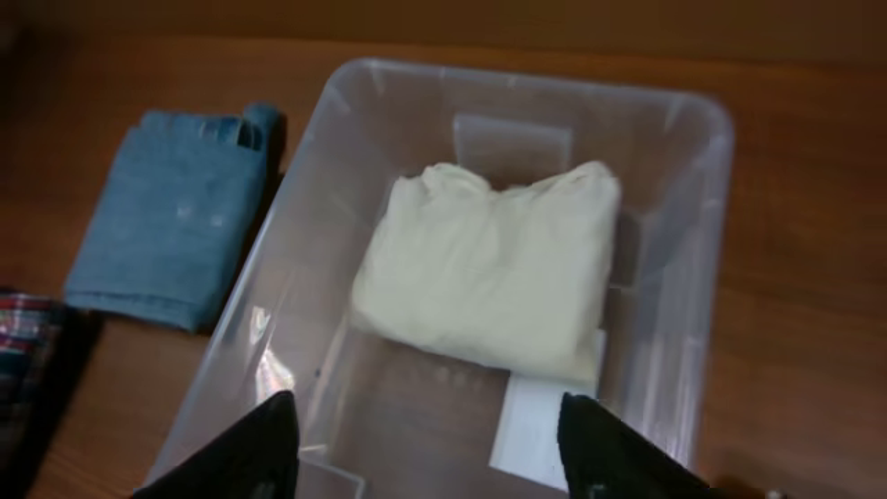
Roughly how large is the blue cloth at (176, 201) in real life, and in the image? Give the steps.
Actual size ≈ 21.6 cm
Endpoints: (136, 316), (206, 117)
Apparent size = √((206 - 136)² + (316 - 117)²) = 211 px
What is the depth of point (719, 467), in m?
0.318
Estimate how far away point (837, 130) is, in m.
0.392
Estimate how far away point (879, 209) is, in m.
0.362
